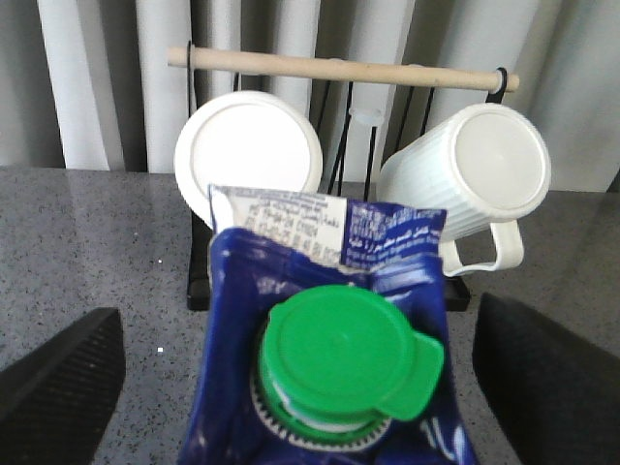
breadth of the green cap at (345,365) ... 0.034 m
